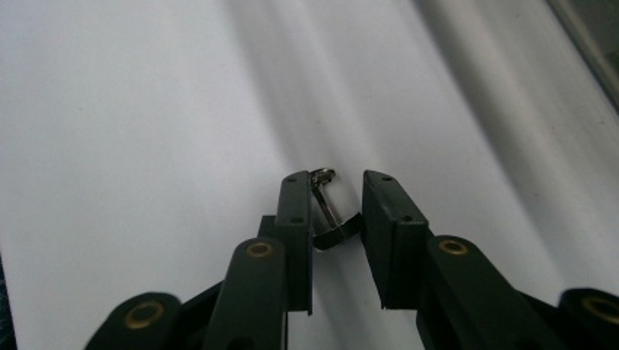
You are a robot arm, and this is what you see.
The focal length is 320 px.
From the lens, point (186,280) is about 10.9 cm away.
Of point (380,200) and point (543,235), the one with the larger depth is point (543,235).
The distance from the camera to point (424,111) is 12.2 cm.
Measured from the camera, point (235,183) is 11.6 cm away.
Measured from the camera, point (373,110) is 12.2 cm away.
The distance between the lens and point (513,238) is 11.2 cm.
